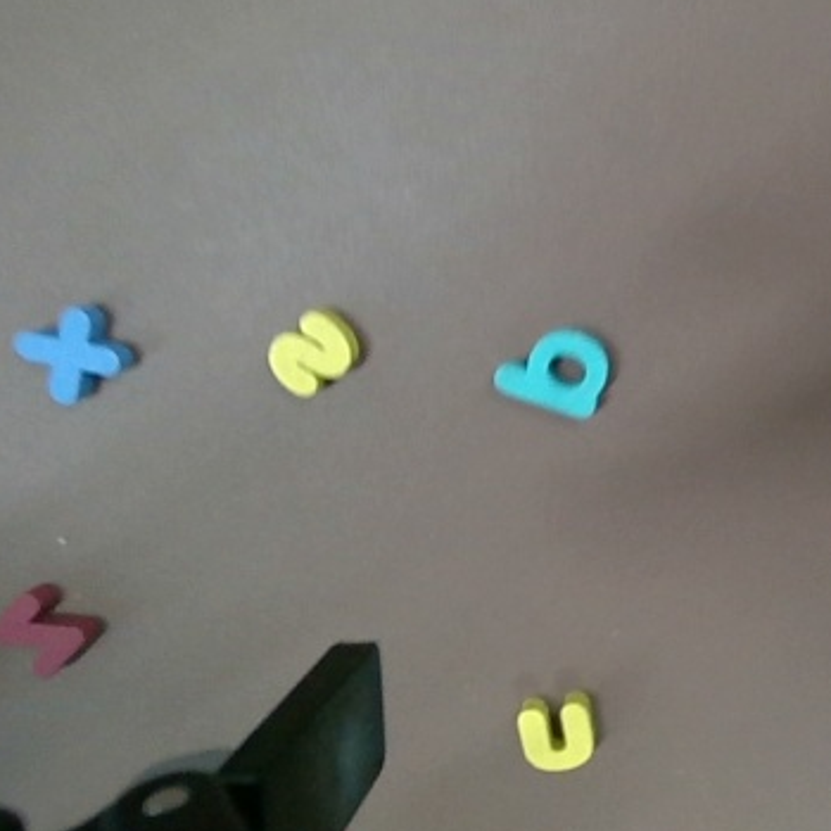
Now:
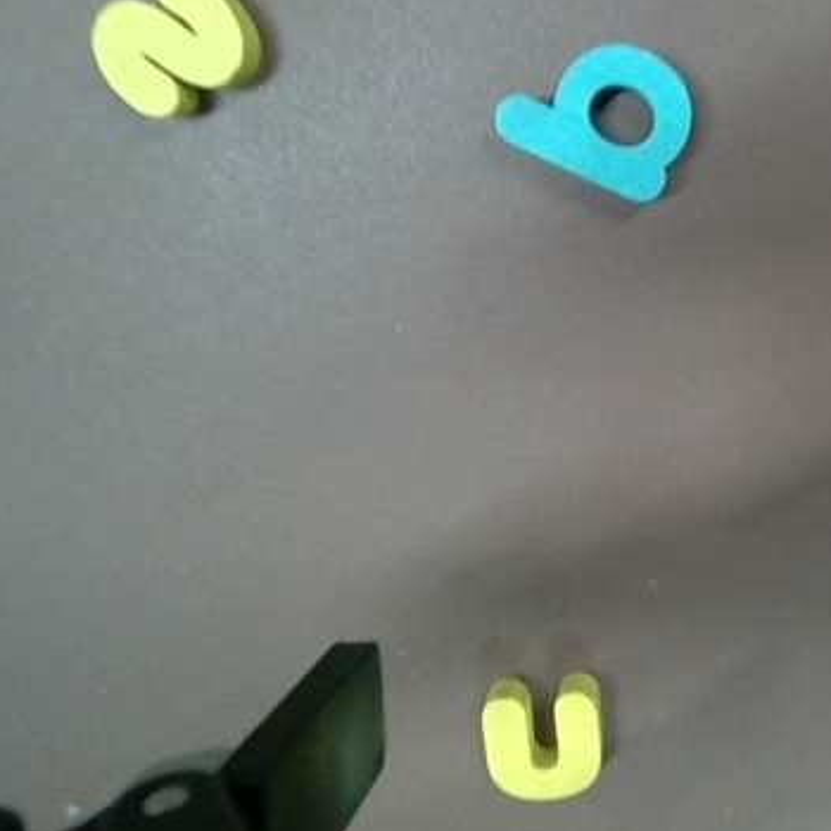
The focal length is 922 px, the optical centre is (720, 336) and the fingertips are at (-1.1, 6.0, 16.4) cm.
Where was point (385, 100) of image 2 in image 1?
[431, 373]
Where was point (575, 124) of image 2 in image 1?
[540, 377]
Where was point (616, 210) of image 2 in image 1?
[566, 423]
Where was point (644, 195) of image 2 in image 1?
[583, 414]
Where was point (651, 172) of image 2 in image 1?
[587, 400]
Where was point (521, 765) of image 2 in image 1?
[543, 749]
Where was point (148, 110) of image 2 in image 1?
[299, 391]
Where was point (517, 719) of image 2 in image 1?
[539, 721]
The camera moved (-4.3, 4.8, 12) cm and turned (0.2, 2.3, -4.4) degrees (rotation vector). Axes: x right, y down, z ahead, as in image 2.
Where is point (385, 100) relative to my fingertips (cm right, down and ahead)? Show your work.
Match in image 1: (431, 373)
Lens distortion: small
With the camera's turn undone = (431, 373) rotated by (-0.2, -2.3, 4.4) degrees = (388, 353)
Disparity in y = 353 − 100 = 253 px
Pixels from centre = 353 − 336 = 17 px
Depth = (focal length × move down − pixels from centre × move ahead) ÷ disparity = (922 × 4.8 − 17 × 12) ÷ 253 = (4425.6 − 204) ÷ 253 = 4221.6 ÷ 253 = 16.7 cm
Right of the camera = (x − centre x) × depth ÷ focal length = (385 − 720) × 16.7 ÷ 922 = -6.1 cm
Down from the camera = (y − centre y) × depth ÷ focal length = (100 − 336) × 16.7 ÷ 922 = -4.3 cm
Offset = (right, down, depth) − fingertips = (-6.1, -4.3, 16.7) − (-1.1, 6.0, 16.4) = (-5.0, -10.3, 0.3) cm
Between the fingers? no
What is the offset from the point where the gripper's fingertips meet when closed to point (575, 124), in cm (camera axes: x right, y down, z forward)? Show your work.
Match in image 1: (540, 377)
Lens distortion: small
With the camera's turn undone = (540, 377) rotated by (-0.2, -2.3, 4.4) degrees = (498, 365)
Disparity in y = 365 − 124 = 241 px
Pixels from centre = 365 − 336 = 29 px
Depth = (focal length × move down − pixels from centre × move ahead) ÷ disparity = (922 × 4.8 − 29 × 12) ÷ 241 = (4425.6 − 348) ÷ 241 = 4077.6 ÷ 241 = 16.9 cm
Right of the camera = (x − centre x) × depth ÷ focal length = (575 − 720) × 16.9 ÷ 922 = -2.7 cm
Down from the camera = (y − centre y) × depth ÷ focal length = (124 − 336) × 16.9 ÷ 922 = -3.9 cm
Offset = (right, down, depth) − fingertips = (-2.7, -3.9, 16.9) − (-1.1, 6.0, 16.4) = (-1.6, -9.9, 0.5) cm
Between the fingers? no
